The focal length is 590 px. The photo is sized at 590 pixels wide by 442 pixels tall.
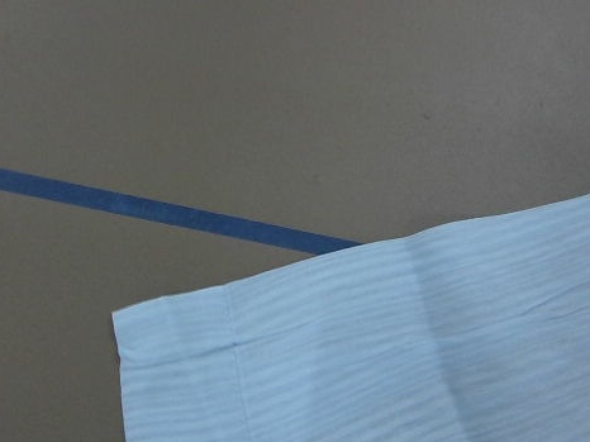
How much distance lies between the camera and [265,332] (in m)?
0.25

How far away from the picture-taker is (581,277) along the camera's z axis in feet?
0.96

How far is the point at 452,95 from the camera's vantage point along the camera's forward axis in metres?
0.32

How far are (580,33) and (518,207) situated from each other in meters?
0.12

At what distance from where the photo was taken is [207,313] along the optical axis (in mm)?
250

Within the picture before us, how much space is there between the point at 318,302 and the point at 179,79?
128mm

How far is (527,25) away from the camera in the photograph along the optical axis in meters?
0.34

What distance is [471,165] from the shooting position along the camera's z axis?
12.00 inches

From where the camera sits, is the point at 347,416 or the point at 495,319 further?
the point at 495,319

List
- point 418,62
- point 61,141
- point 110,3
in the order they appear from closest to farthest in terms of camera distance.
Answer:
1. point 61,141
2. point 110,3
3. point 418,62

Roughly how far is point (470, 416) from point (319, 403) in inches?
2.59

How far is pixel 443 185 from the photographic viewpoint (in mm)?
298

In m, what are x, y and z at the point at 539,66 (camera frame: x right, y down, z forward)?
(0.136, -0.086, 0.335)

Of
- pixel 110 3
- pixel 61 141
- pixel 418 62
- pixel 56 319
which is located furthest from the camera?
pixel 418 62

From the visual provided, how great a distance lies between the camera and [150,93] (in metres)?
0.28

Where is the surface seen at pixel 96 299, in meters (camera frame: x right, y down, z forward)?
(-0.083, 0.033, 0.244)

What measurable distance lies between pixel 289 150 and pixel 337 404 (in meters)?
0.12

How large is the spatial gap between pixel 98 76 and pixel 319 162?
0.12m

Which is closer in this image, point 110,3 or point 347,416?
point 347,416

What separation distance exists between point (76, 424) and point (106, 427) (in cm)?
1.2

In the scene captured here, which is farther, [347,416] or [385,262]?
[385,262]

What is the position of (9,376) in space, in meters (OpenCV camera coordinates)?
(-0.113, 0.062, 0.228)

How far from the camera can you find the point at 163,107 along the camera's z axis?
0.918 ft
